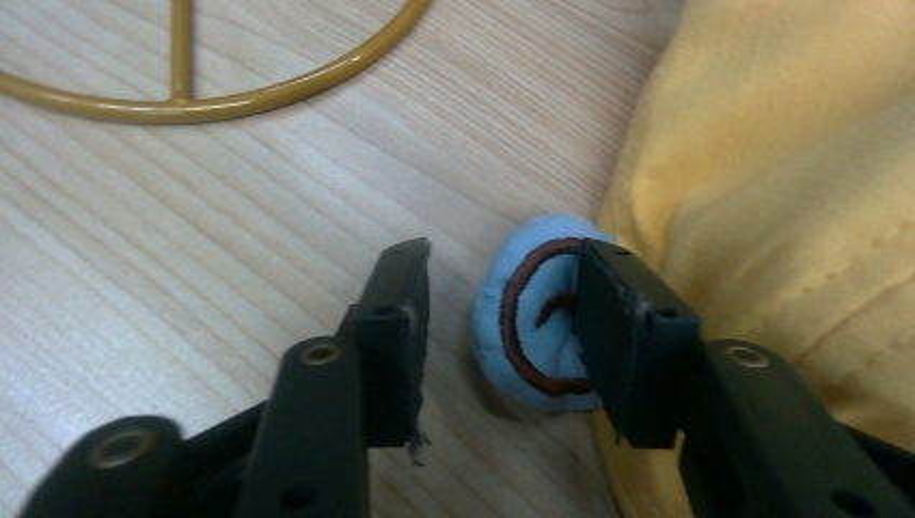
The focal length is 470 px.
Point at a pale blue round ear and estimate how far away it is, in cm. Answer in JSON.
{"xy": [529, 348], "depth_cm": 9.0}
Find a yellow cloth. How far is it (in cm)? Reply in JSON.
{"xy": [760, 203], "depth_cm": 10.2}
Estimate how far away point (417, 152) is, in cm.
12.6
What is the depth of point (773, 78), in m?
0.111
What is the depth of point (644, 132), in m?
0.108
